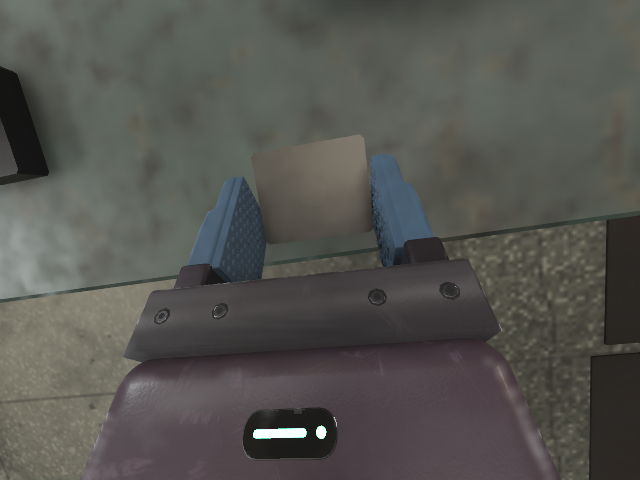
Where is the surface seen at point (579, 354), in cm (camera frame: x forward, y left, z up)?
(103.0, -110.2, -48.6)

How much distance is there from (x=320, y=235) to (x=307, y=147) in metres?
0.047

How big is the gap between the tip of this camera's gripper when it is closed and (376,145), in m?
0.098

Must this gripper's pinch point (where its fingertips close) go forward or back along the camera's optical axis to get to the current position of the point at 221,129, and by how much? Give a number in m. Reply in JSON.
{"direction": "forward", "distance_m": 0.075}

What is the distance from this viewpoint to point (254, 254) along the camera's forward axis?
0.120 meters

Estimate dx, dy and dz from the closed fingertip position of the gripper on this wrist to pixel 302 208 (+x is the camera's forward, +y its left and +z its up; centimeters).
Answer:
(0.2, 0.6, -0.7)

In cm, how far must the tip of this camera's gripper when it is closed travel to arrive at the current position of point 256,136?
10.8

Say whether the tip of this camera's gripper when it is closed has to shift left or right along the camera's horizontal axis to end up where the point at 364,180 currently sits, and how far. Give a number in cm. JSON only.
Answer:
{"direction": "right", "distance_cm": 2.7}

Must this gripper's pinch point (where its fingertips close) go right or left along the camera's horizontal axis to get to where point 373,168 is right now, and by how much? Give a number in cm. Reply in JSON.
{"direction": "right", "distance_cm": 2.8}

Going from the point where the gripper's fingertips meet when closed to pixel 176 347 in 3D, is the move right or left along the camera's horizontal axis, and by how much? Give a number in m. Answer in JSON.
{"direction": "left", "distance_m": 0.034}

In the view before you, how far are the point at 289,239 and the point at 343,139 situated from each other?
60 millimetres

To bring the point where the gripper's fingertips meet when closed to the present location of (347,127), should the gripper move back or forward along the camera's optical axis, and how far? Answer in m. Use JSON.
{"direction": "forward", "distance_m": 0.066}

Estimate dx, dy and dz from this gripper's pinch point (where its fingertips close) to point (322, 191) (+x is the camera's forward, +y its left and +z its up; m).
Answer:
(0.000, -0.005, 0.002)

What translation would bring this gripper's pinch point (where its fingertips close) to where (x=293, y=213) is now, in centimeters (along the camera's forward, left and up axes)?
(0.3, 1.1, -0.9)

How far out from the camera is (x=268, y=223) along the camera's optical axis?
0.442ft

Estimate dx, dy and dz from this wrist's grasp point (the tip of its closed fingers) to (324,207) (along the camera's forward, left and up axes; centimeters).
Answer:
(0.1, -0.6, -0.6)

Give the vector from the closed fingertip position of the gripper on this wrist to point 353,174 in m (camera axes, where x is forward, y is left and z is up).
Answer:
(-0.003, -0.021, 0.010)

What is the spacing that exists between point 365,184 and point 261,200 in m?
0.057

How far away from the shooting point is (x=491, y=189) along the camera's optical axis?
19.3 cm

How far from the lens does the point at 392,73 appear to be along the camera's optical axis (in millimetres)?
185
